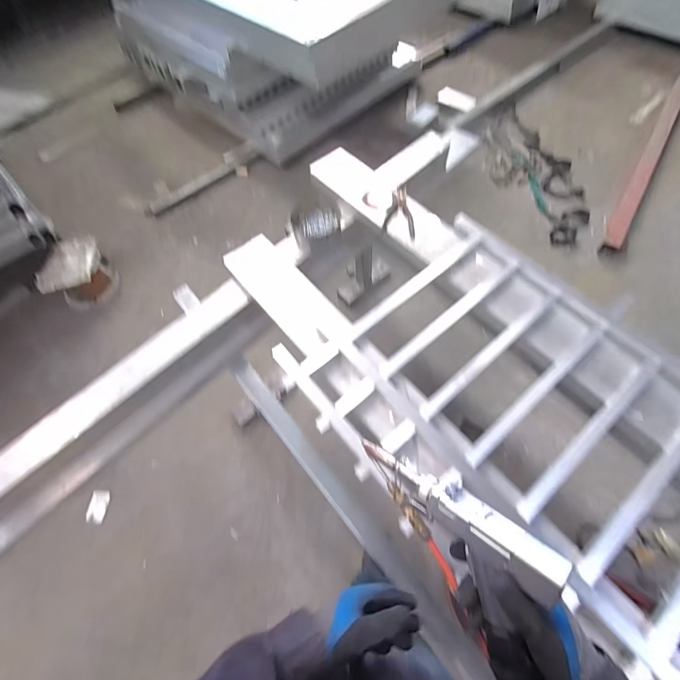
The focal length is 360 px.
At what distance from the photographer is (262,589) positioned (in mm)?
1245

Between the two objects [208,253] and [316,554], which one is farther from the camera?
[208,253]

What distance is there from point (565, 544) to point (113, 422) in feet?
3.462

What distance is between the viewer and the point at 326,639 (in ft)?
1.230

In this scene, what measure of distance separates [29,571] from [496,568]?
156.7 centimetres

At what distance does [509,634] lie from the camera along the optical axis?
1.117 feet

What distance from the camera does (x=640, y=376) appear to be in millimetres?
828

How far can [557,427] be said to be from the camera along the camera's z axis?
4.577 feet

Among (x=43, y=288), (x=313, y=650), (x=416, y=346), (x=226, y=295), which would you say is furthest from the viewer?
(x=43, y=288)

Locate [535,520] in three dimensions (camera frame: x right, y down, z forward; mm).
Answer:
(378, 349, 690)

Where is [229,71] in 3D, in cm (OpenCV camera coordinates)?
(-59.7, -145.6, 193.7)

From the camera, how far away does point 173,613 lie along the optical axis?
122.3 cm

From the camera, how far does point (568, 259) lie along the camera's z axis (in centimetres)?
180.8

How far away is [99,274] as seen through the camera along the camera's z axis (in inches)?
66.62

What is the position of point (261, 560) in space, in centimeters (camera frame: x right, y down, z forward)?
(-28.1, 79.0, 128.3)

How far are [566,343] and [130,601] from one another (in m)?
1.601

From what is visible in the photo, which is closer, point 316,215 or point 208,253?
point 316,215

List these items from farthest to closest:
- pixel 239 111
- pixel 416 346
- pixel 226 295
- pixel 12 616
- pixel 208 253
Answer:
pixel 239 111, pixel 208 253, pixel 12 616, pixel 226 295, pixel 416 346

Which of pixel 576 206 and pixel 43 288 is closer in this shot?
pixel 43 288

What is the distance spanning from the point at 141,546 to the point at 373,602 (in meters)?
1.223

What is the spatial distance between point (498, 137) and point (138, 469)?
258.0 centimetres

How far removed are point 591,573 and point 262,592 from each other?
1.039 meters

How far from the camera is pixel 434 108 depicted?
7.604ft
